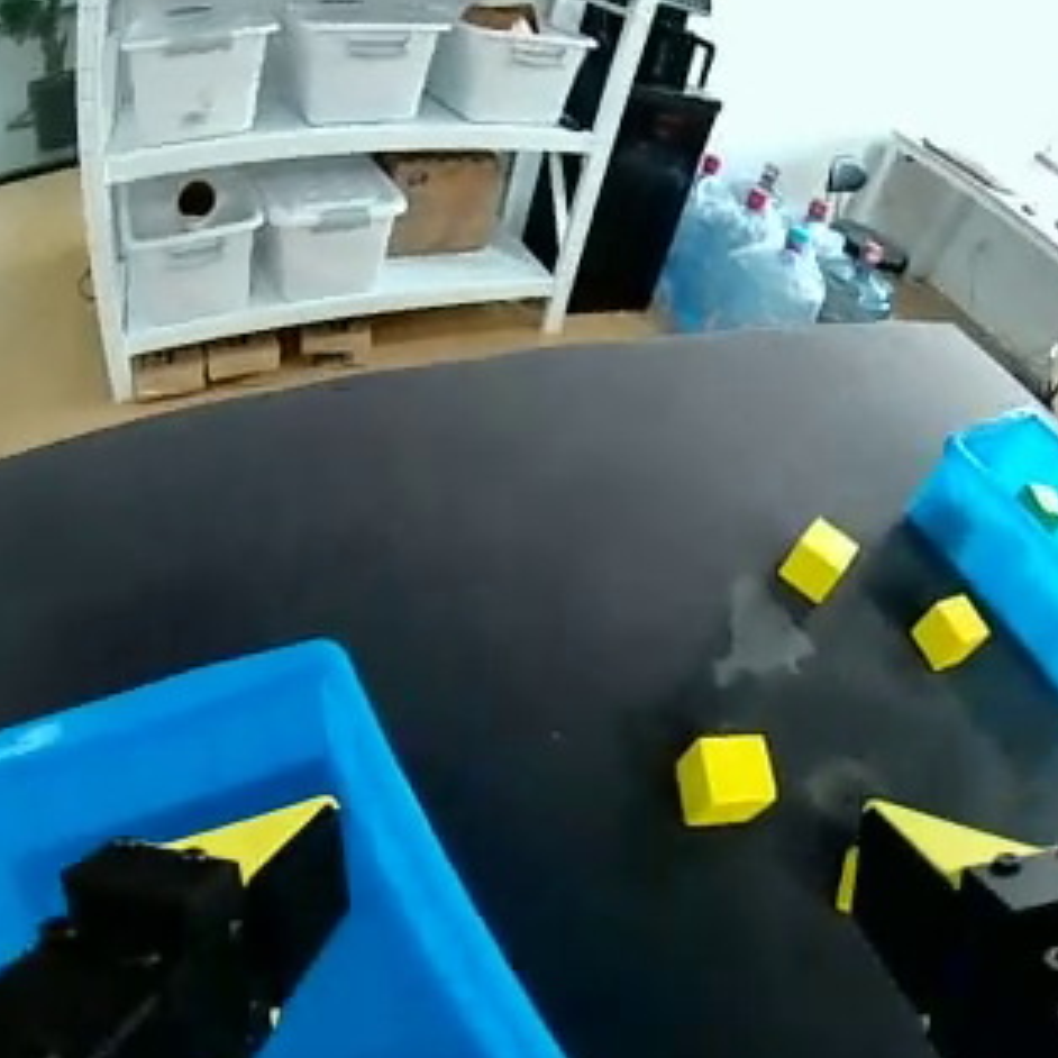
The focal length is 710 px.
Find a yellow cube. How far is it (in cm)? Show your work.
Pixel: (726, 776)
Edges: (678, 780), (773, 780)
Span in pixels = 773 - 678 = 95 px
Real span: about 4.0 cm
Depth = focal length * real span / span in pixels = 710 * 4.0 / 95 = 29.9 cm
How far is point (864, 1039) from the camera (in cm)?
23.6
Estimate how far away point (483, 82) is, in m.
1.224
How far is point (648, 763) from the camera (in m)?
0.304
